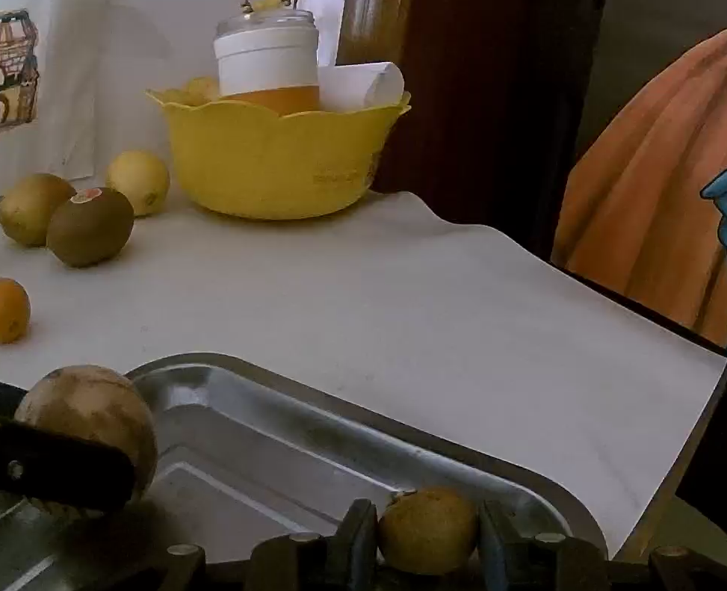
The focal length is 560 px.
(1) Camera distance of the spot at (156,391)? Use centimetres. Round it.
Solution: 23cm.
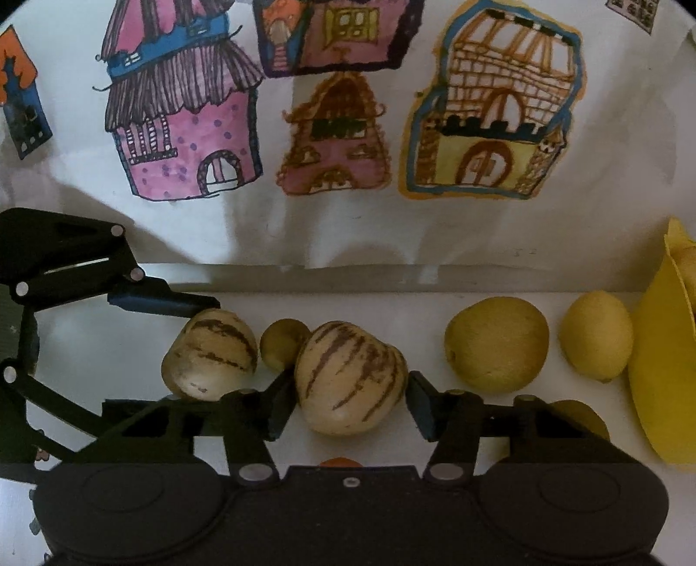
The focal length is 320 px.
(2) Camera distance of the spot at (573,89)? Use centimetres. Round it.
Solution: 10cm.
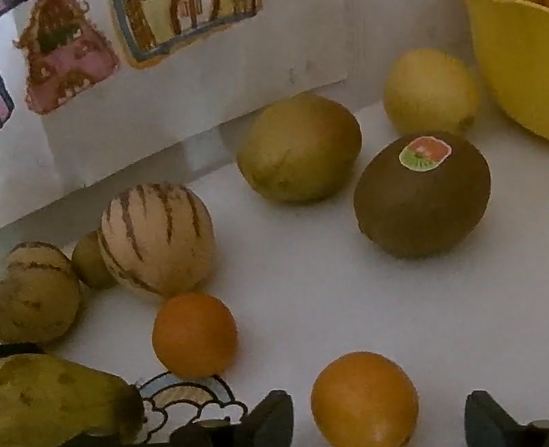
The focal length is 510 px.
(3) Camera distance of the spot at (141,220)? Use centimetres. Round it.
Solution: 21cm.
